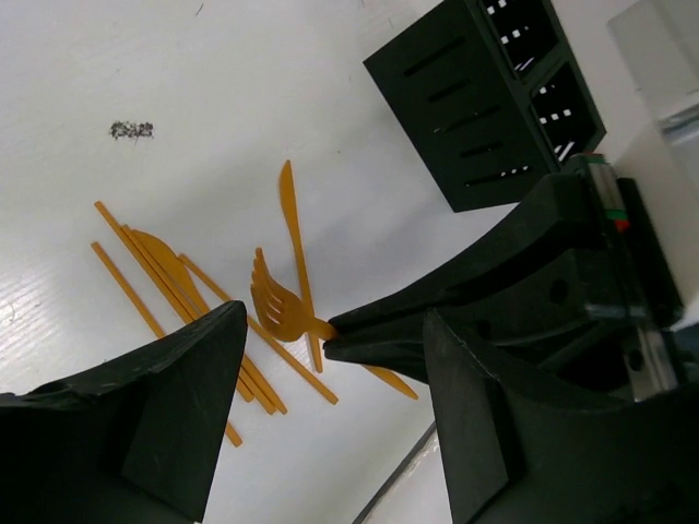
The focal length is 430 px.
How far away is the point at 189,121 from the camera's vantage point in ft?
1.085

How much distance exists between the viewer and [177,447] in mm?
94

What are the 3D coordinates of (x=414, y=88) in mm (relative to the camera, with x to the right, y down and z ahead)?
(61, -166, 400)

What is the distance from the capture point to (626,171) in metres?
0.138

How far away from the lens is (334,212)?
399 mm

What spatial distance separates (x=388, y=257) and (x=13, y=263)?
29.9 centimetres

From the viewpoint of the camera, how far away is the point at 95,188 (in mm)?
295

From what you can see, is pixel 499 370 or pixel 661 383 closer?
pixel 499 370

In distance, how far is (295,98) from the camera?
38.0 centimetres

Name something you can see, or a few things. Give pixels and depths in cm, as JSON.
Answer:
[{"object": "black caddy", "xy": [481, 98], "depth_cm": 36.0}, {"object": "fork", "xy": [279, 300], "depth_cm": 17.9}]

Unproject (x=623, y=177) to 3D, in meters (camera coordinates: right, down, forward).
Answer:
(0.088, -0.028, 0.136)

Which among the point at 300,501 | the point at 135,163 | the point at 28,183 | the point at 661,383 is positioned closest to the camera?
the point at 661,383

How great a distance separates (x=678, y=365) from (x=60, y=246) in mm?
331

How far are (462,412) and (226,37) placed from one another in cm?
35.7

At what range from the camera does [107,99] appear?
301mm

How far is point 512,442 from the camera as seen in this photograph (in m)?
0.068

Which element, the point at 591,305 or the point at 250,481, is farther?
the point at 250,481

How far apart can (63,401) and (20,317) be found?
26.8 centimetres
